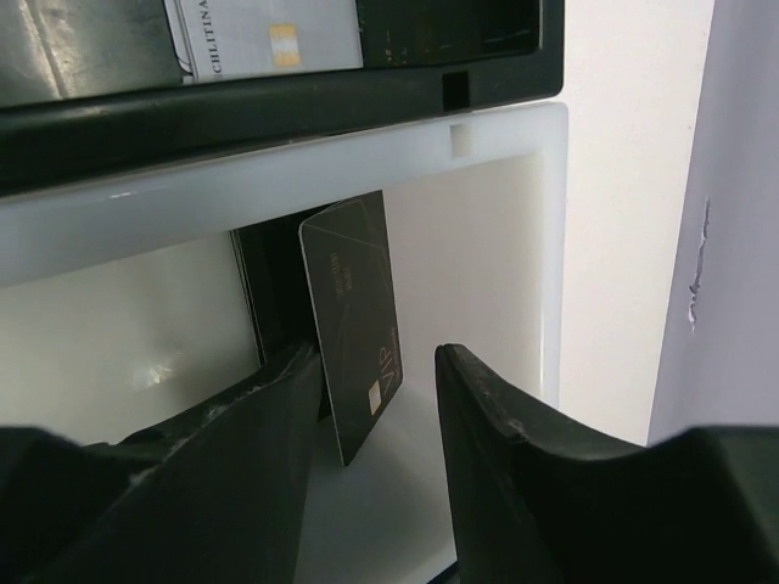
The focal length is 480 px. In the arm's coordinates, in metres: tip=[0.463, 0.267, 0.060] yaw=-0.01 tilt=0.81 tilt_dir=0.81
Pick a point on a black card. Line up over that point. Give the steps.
Black card: at (345, 242)
Where the gripper would land: (346, 328)
Offset right in the picture ≈ 0.003 m
Offset up in the picture ≈ 0.029 m
Picture right, in the arm's axes = (cos(yaw), sin(yaw)) = (cos(-0.01), sin(-0.01)) = (1.000, -0.010)
Picture up, in the arm's axes = (-sin(yaw), cos(yaw)) = (0.010, 1.000)
Move = offset right · picture right + offset up · picture up = 0.003 · (1.000, -0.010) + 0.029 · (0.010, 1.000) = (0.003, 0.029) m
New position = tip + move = (0.463, 0.267) + (0.003, 0.029) = (0.466, 0.296) m
Length of the move = √(0.003² + 0.029²) = 0.029 m
Lined up to begin with (within 0.02 m)? 0.029 ≥ 0.02, so no
